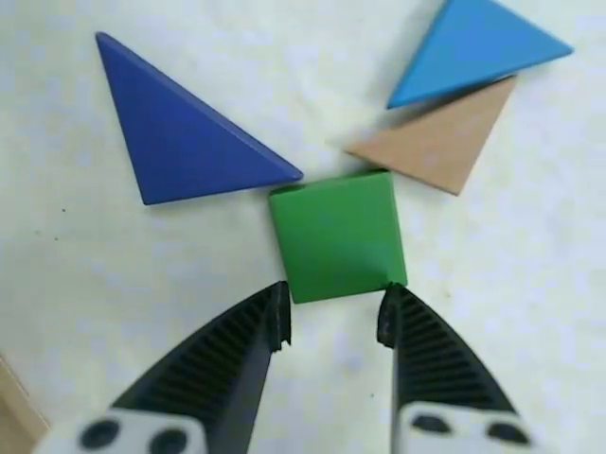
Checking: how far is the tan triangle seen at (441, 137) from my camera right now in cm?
11.2
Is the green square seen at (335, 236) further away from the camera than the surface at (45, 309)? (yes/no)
No
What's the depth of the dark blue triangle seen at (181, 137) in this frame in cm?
11.7
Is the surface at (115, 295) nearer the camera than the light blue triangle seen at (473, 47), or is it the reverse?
light blue triangle seen at (473, 47)
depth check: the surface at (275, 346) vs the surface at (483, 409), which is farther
surface at (275, 346)
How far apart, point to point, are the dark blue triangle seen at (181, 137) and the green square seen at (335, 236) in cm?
5.1
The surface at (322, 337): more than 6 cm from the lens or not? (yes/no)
Yes
